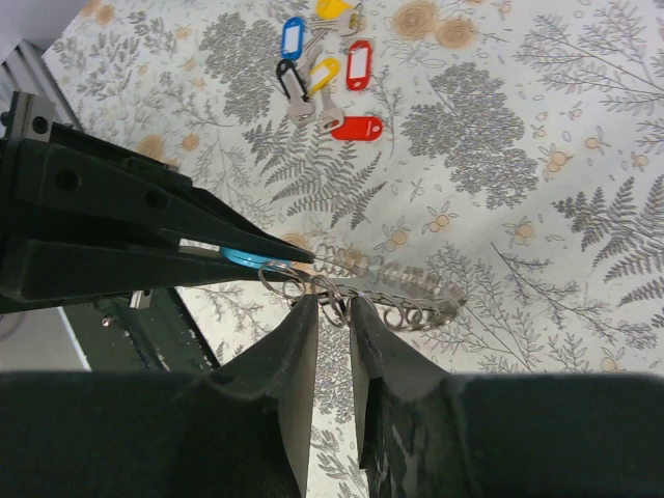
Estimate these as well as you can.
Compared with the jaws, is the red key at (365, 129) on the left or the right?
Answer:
right
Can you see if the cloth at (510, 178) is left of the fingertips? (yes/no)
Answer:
no
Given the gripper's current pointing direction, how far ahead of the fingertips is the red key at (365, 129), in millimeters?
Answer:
231
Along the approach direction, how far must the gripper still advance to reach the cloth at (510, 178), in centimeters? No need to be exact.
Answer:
16
